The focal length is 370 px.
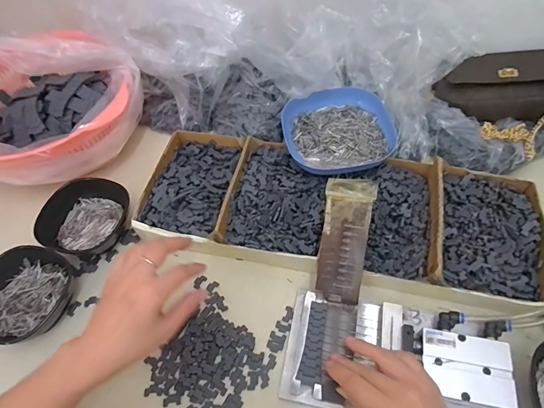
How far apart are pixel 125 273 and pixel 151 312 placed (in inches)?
1.68

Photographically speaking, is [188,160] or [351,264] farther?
[188,160]

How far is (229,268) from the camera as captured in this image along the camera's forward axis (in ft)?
1.52

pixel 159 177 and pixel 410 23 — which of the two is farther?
pixel 159 177

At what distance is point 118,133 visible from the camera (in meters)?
0.50

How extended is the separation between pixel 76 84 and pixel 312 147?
35.0 centimetres

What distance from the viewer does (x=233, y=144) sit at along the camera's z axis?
53.5cm

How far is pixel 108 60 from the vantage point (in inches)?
21.27

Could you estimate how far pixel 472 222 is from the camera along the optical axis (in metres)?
0.43

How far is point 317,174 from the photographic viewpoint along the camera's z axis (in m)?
0.47

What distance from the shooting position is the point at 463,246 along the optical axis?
0.42 meters

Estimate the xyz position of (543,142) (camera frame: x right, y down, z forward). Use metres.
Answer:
(0.370, -0.083, 0.497)

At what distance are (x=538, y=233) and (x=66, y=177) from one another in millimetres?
592

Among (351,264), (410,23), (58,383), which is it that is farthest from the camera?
(410,23)

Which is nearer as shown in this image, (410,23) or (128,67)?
(410,23)

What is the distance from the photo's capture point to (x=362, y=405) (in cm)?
30.9

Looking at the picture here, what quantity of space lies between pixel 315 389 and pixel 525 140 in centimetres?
42.3

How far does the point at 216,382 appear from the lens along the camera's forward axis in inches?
15.23

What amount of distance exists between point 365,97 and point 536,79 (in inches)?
8.77

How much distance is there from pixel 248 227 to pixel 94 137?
23.3cm

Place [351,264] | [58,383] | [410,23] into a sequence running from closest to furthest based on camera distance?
[58,383]
[351,264]
[410,23]

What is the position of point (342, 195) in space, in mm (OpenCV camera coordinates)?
(79, -10, 408)

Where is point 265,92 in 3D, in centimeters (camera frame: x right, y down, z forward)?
(-0.9, -16.5, 54.9)
